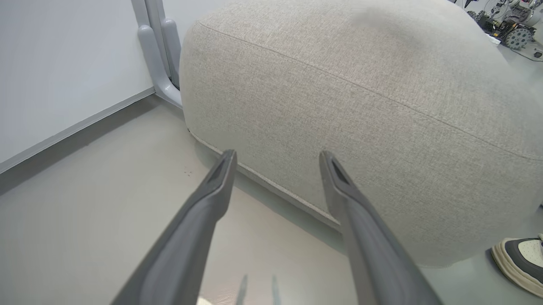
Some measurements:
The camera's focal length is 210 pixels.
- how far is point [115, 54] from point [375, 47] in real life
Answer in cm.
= 53.5
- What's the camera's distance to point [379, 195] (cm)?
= 26.1
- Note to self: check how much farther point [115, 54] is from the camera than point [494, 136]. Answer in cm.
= 25.6
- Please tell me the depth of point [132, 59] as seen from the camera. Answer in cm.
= 50.1
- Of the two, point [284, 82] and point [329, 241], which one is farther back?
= point [329, 241]
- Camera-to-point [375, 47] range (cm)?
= 25.6
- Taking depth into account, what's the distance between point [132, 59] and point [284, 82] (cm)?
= 45.0
